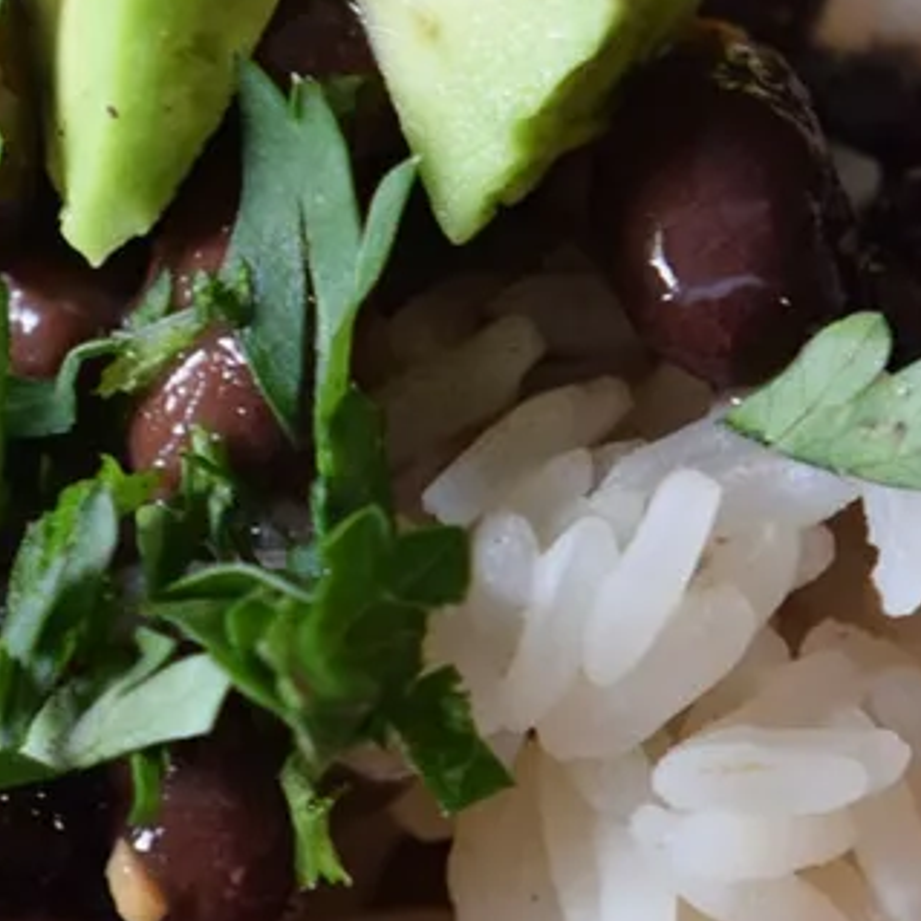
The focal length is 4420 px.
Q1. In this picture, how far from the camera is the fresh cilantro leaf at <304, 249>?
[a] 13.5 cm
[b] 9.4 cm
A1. a

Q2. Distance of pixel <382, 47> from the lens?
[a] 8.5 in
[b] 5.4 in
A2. b

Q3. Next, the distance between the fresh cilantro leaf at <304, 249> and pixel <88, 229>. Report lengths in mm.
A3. 7 mm.

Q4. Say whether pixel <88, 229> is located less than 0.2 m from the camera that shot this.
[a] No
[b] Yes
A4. b

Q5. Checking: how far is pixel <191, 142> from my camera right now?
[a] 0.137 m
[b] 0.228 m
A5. a

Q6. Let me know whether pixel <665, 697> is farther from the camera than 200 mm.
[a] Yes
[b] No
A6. b

